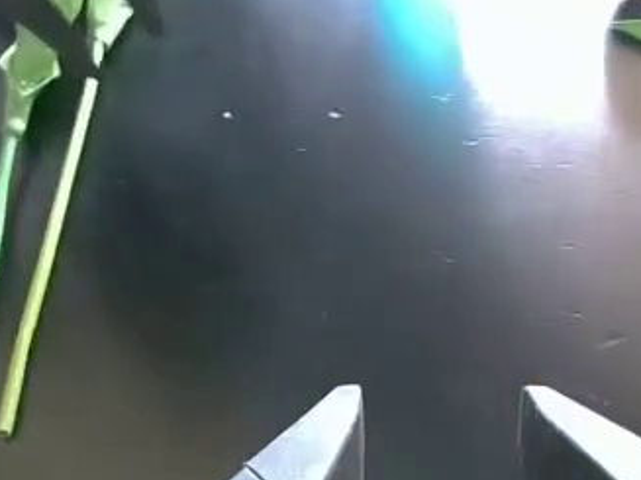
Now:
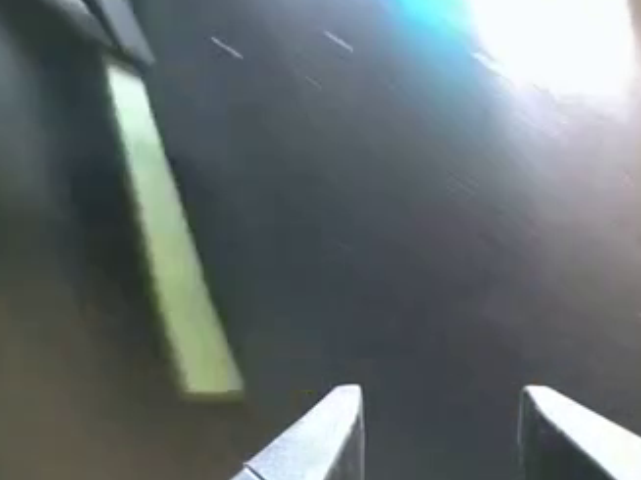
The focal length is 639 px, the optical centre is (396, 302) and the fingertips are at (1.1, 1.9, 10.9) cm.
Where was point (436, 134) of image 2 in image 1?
[419, 200]
